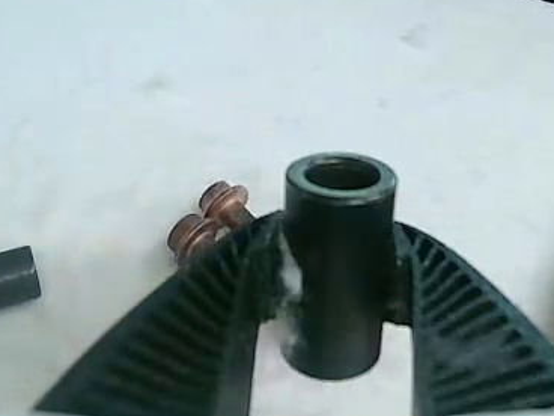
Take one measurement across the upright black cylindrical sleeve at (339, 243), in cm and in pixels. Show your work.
True span ≈ 4.3 cm
Endpoints: (333, 380), (343, 153)
Span in the image = √((343 − 333)² + (380 − 153)²) = 227 px
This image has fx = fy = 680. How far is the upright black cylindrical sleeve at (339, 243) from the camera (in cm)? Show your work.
Distance = focal length × true span / span in the image = 680 × 4.3 / 227 = 12.9 cm
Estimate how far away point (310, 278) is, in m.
0.12
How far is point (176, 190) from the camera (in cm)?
27.4
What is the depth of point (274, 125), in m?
0.31
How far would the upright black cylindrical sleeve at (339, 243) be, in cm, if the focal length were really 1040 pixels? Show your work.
Distance = focal length × true span / span in the image = 1040 × 4.3 / 227 = 19.7 cm
